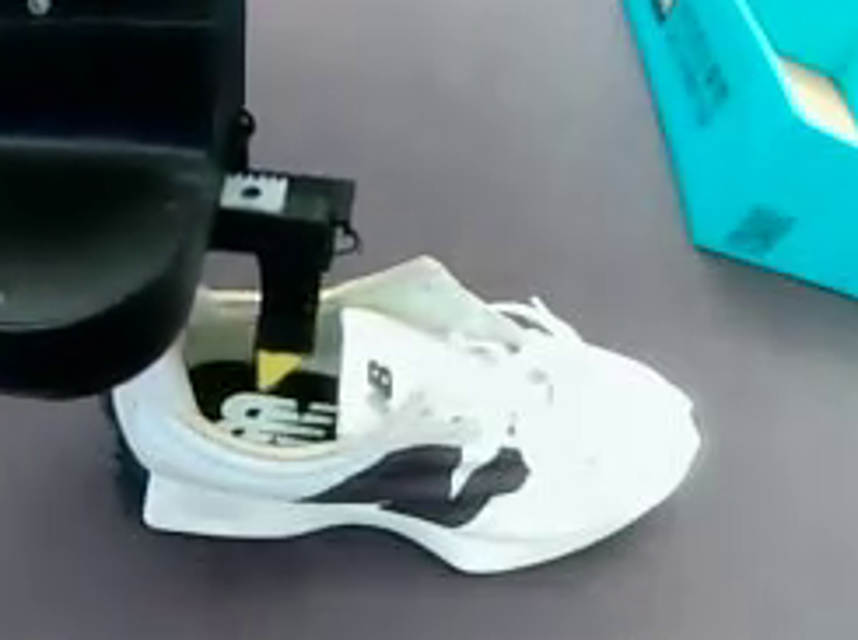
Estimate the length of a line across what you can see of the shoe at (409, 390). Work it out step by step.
Physical size ≈ 12.2 cm
Edges: (391, 529), (427, 259)
Size in the image = √((427 − 391)² + (529 − 259)²) = 272 px
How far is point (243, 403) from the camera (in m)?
0.333
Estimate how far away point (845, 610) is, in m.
0.382
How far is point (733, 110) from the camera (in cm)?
44.4
